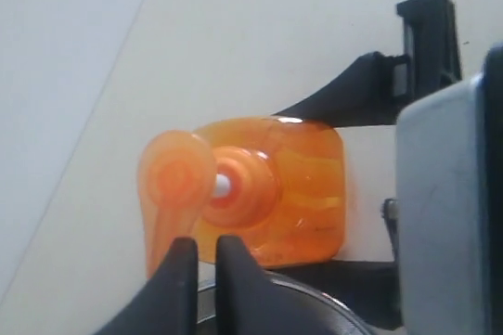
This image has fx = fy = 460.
is the gripper right of the bottle seen at (x=263, y=180) -> Nope
How far ahead along the tool axis is the bottle seen at (x=263, y=180) from the TCP? Give it in m. Round it. Digits only. -> 0.08
